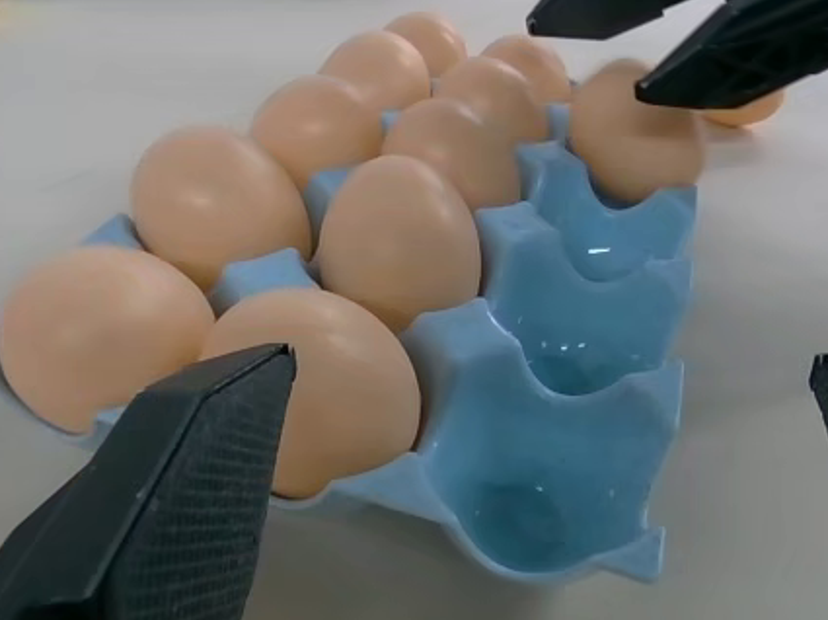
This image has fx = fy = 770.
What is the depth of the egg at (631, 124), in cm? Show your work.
Real size ≈ 4.7 cm
Edges: (595, 72), (674, 186)
Apparent size = sqrt((674 - 595)^2 + (186 - 72)^2) = 139 px
Distance from the camera = focal length * real size / apparent size = 770 * 4.7 / 139 = 26.0 cm
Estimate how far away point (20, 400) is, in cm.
15.1
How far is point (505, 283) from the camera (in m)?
0.197
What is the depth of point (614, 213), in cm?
23.8
